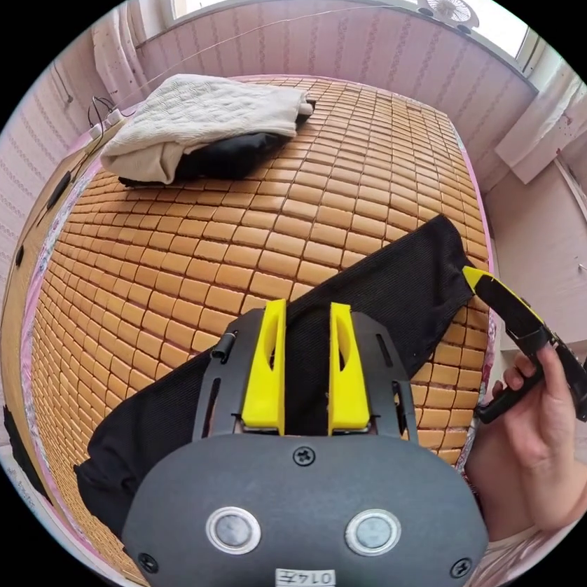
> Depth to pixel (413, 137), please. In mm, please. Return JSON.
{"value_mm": 221}
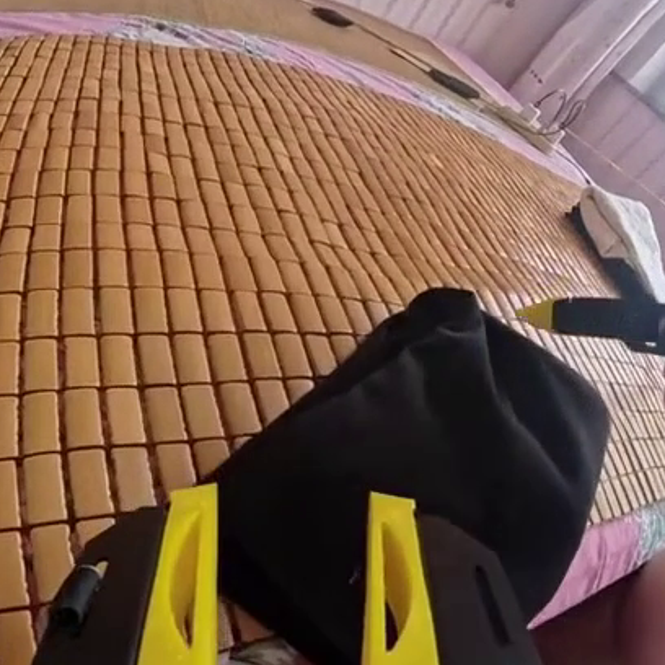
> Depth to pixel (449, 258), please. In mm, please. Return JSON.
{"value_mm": 580}
